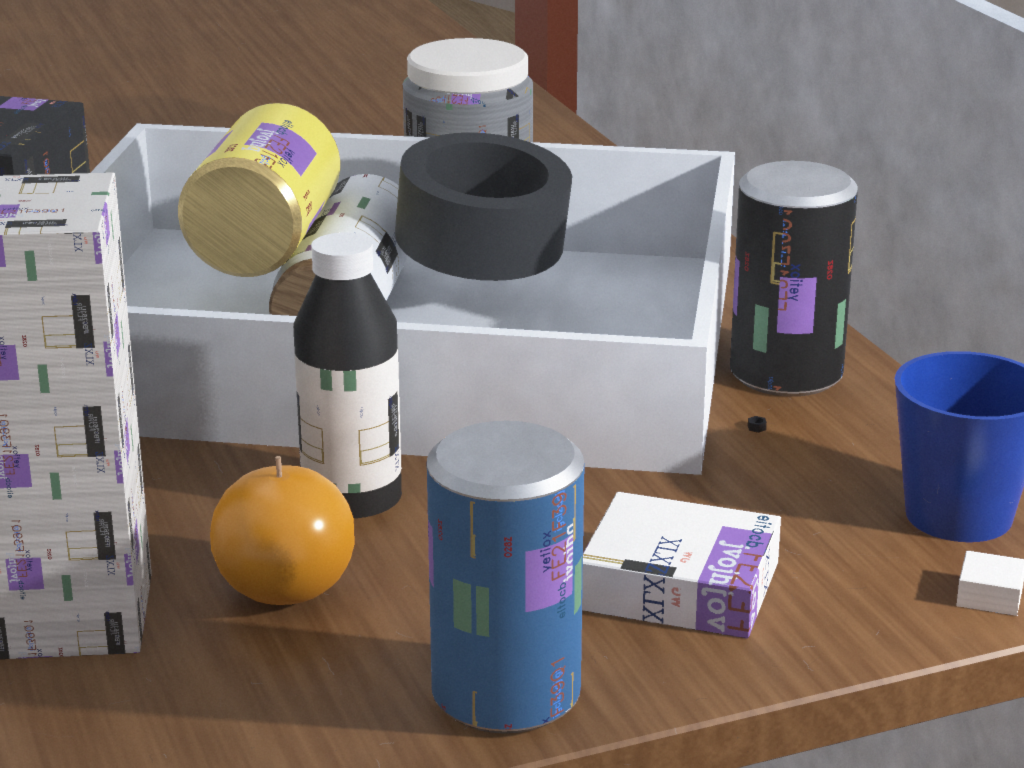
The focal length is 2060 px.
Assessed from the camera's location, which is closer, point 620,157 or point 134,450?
point 134,450

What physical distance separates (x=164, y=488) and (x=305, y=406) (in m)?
0.10

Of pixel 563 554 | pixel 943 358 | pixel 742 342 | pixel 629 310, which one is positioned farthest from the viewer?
pixel 629 310

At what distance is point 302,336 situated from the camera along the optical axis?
1.02 m

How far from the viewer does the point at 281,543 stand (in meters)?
0.95

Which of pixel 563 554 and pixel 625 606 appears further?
pixel 625 606

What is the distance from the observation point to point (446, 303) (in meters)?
1.29

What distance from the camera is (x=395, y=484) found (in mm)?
1064

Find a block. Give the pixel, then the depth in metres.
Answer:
[991, 583], 0.969 metres

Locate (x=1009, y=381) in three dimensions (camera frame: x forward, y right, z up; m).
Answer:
(1.050, 0.254, 0.001)

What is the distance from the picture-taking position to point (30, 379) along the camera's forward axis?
2.886ft

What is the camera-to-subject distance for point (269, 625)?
966 millimetres

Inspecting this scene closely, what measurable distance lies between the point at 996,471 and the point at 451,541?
12.08 inches

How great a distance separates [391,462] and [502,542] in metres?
0.22

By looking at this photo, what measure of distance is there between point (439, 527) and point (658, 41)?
1245 millimetres

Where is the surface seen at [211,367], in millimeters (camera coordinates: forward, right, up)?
(1112, -162, 9)

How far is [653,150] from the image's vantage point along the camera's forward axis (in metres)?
1.33

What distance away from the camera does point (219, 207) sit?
1.19 m
